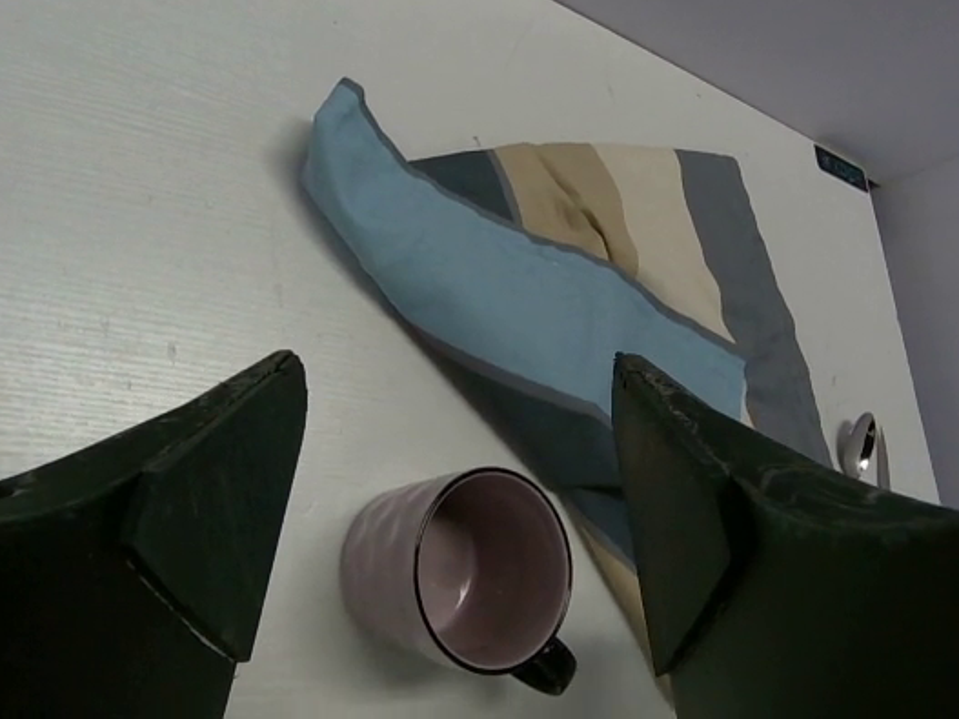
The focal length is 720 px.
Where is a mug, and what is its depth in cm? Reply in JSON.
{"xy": [455, 563], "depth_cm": 40.4}
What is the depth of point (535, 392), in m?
0.432
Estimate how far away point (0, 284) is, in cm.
32.0
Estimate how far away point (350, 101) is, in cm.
40.0
